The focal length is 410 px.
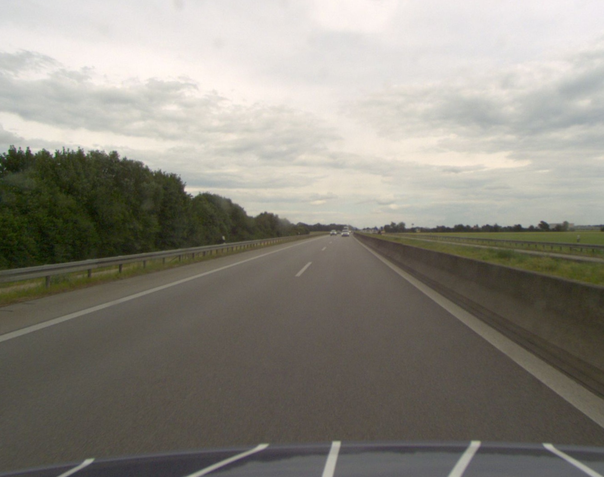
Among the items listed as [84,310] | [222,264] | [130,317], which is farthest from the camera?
[222,264]

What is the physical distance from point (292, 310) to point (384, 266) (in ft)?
31.7

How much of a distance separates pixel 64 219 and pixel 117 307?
146 feet

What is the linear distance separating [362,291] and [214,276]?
713 centimetres

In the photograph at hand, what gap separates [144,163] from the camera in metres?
64.0

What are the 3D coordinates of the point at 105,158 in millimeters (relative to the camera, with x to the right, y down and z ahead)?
(-26813, -11142, 59644)

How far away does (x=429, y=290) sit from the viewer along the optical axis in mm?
10547

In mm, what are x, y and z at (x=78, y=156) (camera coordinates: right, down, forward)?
(-29101, -10810, 57035)

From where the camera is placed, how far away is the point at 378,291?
1080 centimetres

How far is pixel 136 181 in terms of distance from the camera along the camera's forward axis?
6535cm

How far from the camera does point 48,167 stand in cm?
5254

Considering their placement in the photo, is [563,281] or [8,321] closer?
[563,281]

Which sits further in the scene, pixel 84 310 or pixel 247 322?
pixel 84 310

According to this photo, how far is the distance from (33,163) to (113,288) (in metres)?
46.9

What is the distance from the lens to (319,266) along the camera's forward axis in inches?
723

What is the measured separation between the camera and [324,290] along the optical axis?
11.4 meters

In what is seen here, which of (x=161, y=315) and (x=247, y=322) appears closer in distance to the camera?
(x=247, y=322)

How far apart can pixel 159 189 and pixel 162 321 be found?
201 ft

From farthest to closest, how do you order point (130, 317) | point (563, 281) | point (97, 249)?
point (97, 249)
point (130, 317)
point (563, 281)

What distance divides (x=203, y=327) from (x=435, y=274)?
21.5 ft

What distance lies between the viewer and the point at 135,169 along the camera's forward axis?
204 ft

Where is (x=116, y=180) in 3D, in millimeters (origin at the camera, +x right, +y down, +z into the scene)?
(-26743, -8555, 62828)

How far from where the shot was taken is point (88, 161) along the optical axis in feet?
190
